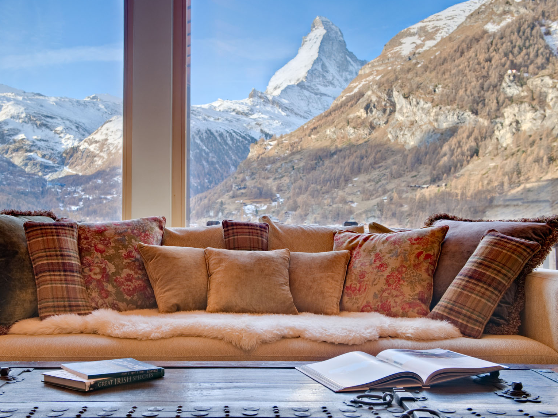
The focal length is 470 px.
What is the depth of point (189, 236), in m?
2.459
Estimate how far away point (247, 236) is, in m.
2.400
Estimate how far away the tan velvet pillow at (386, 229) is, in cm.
242.4
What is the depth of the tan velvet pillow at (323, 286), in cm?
215.6
